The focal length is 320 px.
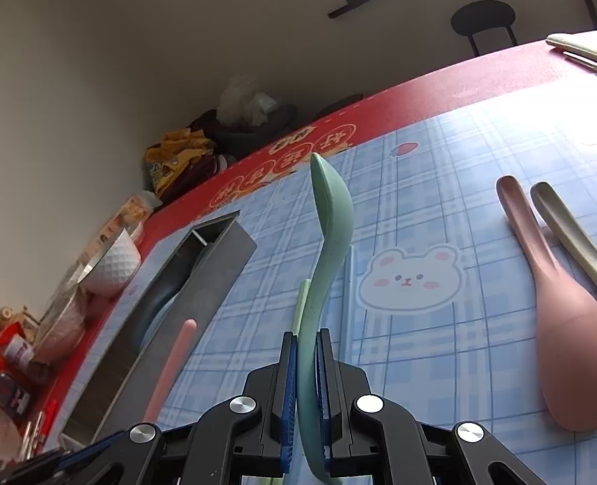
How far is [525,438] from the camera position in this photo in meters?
0.08

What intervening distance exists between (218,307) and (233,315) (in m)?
0.03

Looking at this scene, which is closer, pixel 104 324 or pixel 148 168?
pixel 104 324

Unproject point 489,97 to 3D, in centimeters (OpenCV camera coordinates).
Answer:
(20.9, -16.5, 28.2)

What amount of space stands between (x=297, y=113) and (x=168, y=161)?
1.854ft

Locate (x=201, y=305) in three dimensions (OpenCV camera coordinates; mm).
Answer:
(-83, 53, 261)

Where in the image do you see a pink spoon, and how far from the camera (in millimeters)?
(569, 337), 83 millimeters

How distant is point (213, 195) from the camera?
0.59 meters

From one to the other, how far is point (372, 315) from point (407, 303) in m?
0.02

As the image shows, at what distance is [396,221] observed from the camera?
0.730ft

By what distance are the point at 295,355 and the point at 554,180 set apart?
0.634 ft

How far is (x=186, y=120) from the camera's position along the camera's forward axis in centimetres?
131.7

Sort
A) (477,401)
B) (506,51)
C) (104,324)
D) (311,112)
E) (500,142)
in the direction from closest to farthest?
(477,401), (500,142), (506,51), (104,324), (311,112)

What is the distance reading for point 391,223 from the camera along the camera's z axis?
0.738ft

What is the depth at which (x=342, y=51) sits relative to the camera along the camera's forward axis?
105.5 cm

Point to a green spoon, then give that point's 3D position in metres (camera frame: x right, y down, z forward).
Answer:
(331,213), at (0.013, -0.012, 0.129)

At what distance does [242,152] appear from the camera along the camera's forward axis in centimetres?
107.5

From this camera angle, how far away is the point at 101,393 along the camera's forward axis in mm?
245

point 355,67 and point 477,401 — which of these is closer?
point 477,401
